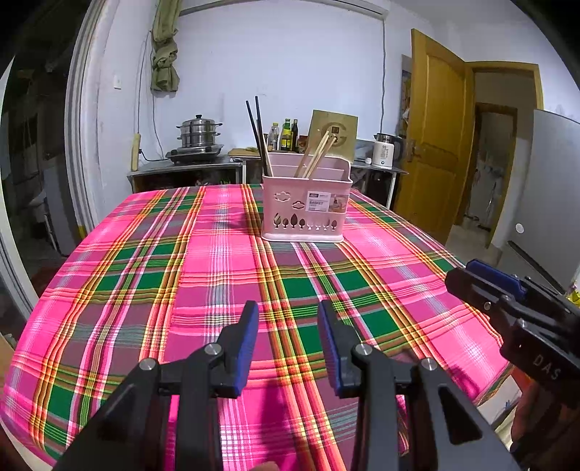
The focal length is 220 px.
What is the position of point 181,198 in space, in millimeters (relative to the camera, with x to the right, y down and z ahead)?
(-290, -141, 558)

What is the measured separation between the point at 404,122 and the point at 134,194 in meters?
2.00

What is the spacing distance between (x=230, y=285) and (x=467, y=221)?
3855mm

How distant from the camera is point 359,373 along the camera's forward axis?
6.7 centimetres

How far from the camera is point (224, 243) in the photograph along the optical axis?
358 mm

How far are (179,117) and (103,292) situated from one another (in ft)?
5.39

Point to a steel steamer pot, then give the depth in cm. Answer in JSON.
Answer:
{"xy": [198, 133], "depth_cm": 117.6}

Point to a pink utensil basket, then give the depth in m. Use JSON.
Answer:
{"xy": [306, 202], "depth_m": 0.351}

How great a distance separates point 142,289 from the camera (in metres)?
0.24

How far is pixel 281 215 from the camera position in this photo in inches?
14.16

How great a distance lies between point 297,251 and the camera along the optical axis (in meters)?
0.35

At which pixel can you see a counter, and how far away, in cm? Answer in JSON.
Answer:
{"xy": [189, 167], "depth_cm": 111.2}

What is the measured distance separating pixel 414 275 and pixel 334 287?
142mm

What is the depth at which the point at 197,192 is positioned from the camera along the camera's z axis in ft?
1.97

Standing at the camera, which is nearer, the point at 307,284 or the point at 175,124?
the point at 307,284

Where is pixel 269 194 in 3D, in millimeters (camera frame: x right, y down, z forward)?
(-26, -86, 341)

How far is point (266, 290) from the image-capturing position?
0.27 metres

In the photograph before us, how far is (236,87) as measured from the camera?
130.6 cm

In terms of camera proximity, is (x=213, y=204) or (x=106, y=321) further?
(x=213, y=204)

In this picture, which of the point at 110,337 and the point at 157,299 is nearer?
the point at 110,337
